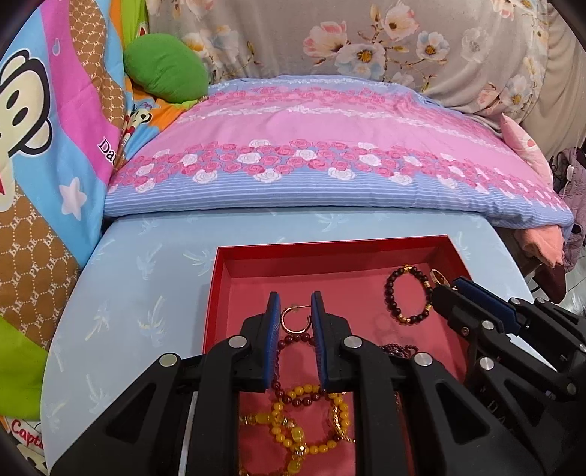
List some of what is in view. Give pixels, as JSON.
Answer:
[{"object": "bracelets", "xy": [408, 296]}]

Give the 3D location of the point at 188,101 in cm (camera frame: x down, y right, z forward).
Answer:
(-42.2, -32.6, 57.0)

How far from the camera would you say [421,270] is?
0.235m

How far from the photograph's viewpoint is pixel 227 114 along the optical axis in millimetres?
504

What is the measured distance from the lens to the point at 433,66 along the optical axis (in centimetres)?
66.5

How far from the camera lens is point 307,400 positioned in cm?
14.9

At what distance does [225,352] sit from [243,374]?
0.011 metres

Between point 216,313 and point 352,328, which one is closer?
point 216,313

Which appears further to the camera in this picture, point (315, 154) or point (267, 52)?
point (267, 52)

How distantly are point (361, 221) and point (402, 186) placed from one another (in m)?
0.085

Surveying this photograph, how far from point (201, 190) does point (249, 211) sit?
0.073 metres

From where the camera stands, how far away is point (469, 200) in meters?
0.293

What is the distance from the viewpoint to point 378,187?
294mm

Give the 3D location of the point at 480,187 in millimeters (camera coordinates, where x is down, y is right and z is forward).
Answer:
(-95, 349, 319)

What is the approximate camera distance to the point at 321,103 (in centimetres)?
56.9

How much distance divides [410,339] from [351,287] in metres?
0.082

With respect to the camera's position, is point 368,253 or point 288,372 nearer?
point 288,372

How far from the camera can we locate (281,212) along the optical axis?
0.307 m
